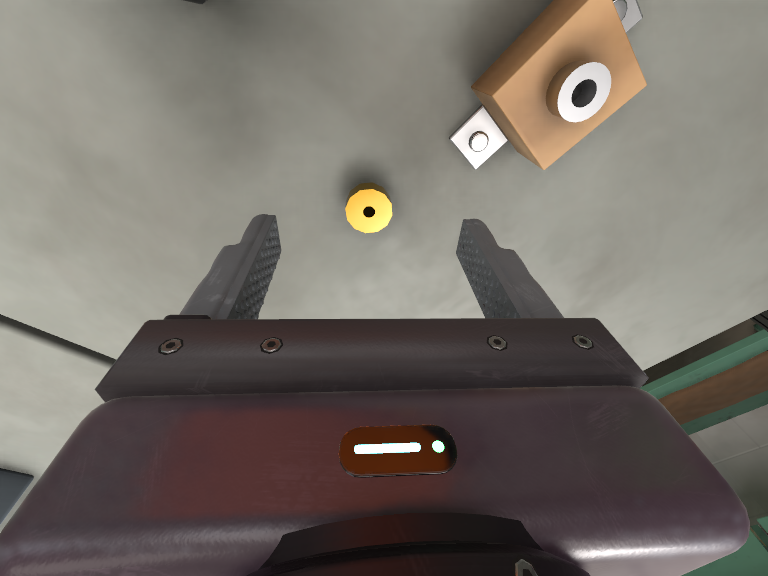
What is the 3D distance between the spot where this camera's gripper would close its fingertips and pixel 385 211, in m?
0.03

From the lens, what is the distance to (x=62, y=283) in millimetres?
209

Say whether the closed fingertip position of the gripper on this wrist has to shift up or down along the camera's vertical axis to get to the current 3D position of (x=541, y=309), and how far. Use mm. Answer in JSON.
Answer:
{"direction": "down", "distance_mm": 33}

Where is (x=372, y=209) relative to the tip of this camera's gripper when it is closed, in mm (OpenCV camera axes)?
(0, -19, 26)

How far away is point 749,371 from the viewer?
120.3 centimetres

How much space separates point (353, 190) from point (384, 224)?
0.03 meters

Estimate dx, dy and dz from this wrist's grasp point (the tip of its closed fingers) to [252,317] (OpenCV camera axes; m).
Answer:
(-0.041, 0.037, -0.045)

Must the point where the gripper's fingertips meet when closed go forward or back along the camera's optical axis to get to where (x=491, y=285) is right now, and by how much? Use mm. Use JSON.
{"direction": "back", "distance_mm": 37}

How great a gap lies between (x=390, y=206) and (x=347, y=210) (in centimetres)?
2.3

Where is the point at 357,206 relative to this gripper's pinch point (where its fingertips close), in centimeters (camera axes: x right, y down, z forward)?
(-0.8, -1.8, 1.5)

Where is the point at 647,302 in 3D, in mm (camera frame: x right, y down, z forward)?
(206, 11, 255)

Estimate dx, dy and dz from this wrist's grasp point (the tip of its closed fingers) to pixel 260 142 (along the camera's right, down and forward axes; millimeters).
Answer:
(-57, -48, 5)

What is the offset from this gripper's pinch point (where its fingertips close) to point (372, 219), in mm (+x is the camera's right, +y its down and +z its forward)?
(0, -12, 20)

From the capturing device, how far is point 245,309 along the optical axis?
0.11 metres

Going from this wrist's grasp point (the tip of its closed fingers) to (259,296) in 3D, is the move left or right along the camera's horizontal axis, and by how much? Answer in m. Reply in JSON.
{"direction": "left", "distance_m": 0.042}

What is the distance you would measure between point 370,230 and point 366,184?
0.03 metres

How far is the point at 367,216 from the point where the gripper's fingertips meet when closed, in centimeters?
2.4

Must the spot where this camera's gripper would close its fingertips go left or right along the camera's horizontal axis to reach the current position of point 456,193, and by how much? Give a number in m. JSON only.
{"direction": "right", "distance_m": 0.049}

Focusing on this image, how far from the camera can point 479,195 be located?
192 millimetres

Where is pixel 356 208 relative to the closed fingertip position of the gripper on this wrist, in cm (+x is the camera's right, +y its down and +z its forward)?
(-0.9, -1.7, 1.5)
